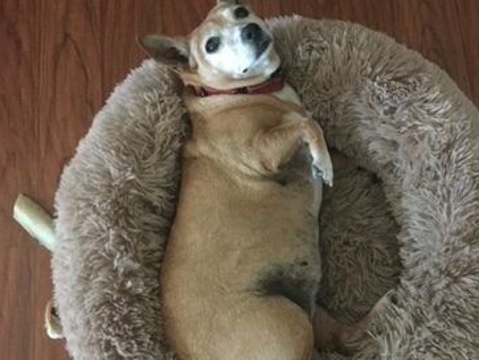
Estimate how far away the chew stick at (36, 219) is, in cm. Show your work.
Edges: (14, 201), (55, 240)
Physical size ~ 12.1 cm
Apparent size = sqrt((55 - 14)**2 + (240 - 201)**2) = 57 px
Focal length ~ 870 px
Distance from the camera = focal length * physical size / apparent size = 870 * 12.1 / 57 = 184.7 cm
